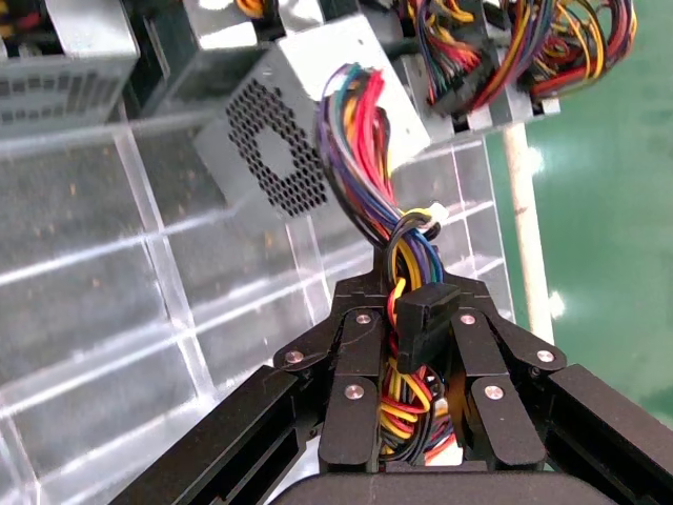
Prompt: Out of the surface at (80, 122) and the surface at (33, 78), which is closer in? Answer in a sentence.
Response: It looks like the surface at (33, 78) is nearer.

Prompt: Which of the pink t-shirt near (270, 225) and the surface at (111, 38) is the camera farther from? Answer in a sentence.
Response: The camera can't see the pink t-shirt from here.

Prompt: Looking at this photo, is the surface at (183, 473) or the surface at (92, 350) farther from where the picture was taken? Answer in a sentence.
Response: The surface at (92, 350) is further away.

Prompt: Locate a power supply and estimate the distance from the camera (cm).
Response: (285, 126), 25.7 cm

